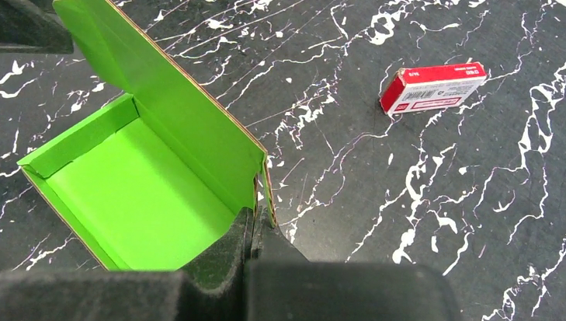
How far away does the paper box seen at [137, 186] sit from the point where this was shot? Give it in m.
0.220 m

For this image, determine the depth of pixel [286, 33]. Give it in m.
0.299 m

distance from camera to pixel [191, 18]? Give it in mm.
291 mm

